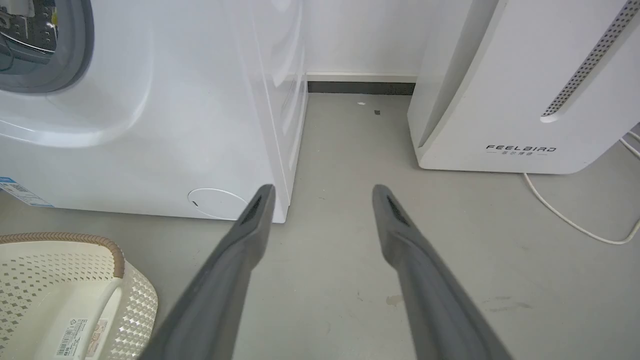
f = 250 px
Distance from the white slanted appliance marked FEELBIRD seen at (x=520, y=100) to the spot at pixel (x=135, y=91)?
From the spot at pixel (x=135, y=91) to the white slanted appliance marked FEELBIRD seen at (x=520, y=100) it is 0.575 m.
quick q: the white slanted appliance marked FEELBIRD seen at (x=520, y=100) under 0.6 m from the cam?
Yep.
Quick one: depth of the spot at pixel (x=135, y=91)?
The estimated depth of the spot at pixel (x=135, y=91) from the camera is 0.288 m.
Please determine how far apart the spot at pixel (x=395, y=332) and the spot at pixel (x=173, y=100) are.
The direct distance between the spot at pixel (x=395, y=332) and the spot at pixel (x=173, y=100) works out to 0.462 m.
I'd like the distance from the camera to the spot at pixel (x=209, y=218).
From the lens, the spot at pixel (x=209, y=218) is about 0.501 m away.
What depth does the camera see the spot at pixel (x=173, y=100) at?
In camera coordinates, the spot at pixel (x=173, y=100) has a depth of 0.273 m.
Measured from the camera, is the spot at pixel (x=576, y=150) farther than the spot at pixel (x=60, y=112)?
Yep.
